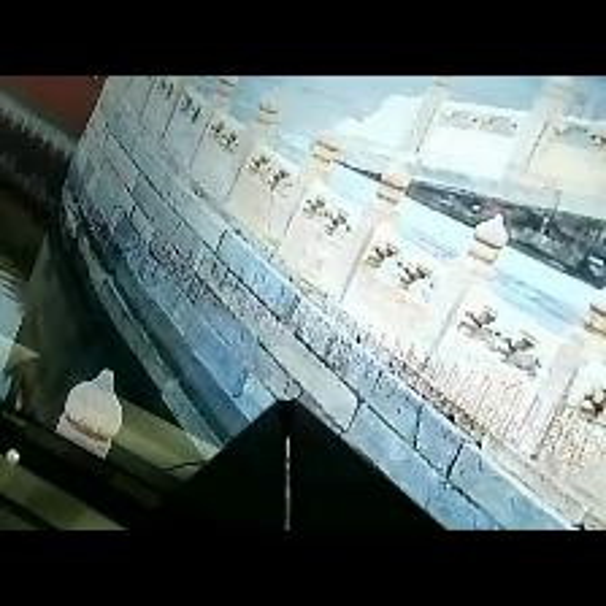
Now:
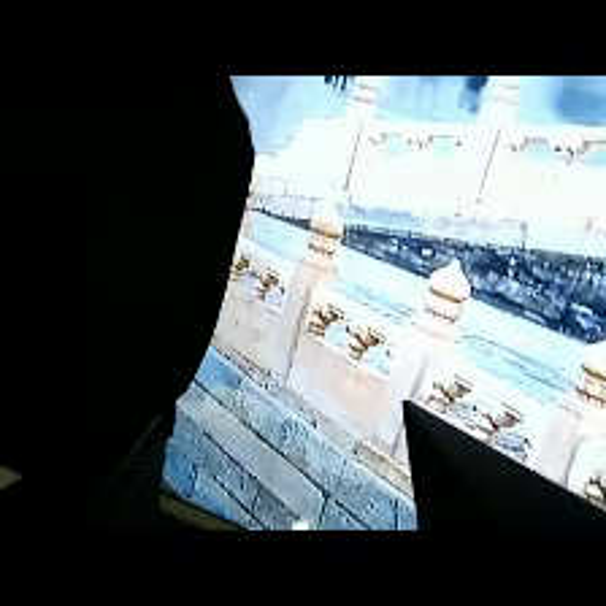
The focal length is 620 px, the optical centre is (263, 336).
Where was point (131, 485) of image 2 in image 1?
on the gripper
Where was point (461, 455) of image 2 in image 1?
on the gripper
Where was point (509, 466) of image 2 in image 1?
on the gripper
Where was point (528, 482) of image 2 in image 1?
on the gripper
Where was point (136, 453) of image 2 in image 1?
on the gripper
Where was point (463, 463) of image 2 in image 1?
on the gripper
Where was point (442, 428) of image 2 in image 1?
on the gripper
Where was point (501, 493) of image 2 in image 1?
on the gripper
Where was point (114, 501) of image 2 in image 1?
on the gripper
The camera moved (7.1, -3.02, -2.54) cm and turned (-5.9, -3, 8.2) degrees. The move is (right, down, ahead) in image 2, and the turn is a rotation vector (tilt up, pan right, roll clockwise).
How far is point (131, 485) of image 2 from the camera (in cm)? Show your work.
Same point in image 1: it moves with the camera, so can't triangulate
Depth ≈ 13.4 cm
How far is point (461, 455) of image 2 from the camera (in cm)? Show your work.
Same point in image 1: it moves with the camera, so can't triangulate
Depth ≈ 13.1 cm
